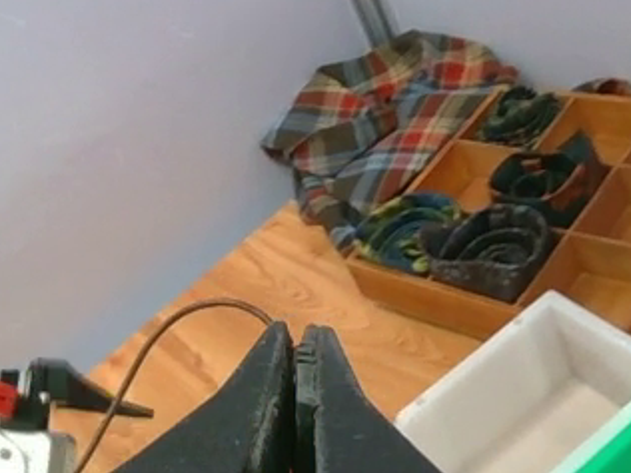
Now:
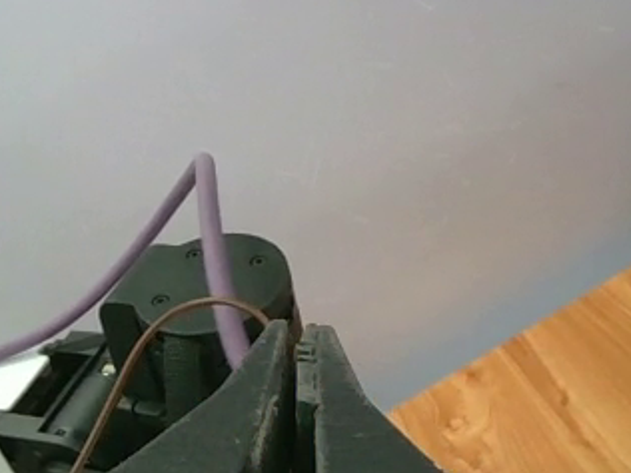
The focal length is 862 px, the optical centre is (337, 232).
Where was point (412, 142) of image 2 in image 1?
[23, 150]
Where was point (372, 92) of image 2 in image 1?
out of view
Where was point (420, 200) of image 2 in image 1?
[40, 205]
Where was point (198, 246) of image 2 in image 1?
moved
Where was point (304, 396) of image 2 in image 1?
on the gripper
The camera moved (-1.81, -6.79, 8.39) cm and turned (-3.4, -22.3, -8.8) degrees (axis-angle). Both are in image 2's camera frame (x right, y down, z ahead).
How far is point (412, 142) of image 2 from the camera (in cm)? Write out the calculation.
Match in image 1: (23, 150)
Lens distortion: small
Corrected for the turn = (23, 150) rotated by (3.4, 22.3, 8.8) degrees = (388, 84)
Shift in y = 84 - 142 = -58 px
Pixels from centre = 84 - 232 = -148 px
Depth = (focal length * move down - pixels from centre * move ahead) / shift = (862 * (-6.79) - (-148) * 8.39) / (-58) = (-5852.98 - (-1241.72)) / (-58) = -4611.26 / (-58) = 79.5 cm
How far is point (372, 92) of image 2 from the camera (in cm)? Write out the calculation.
Match in image 1: out of view, so can't triangulate
Estimated depth ~ 77.1 cm
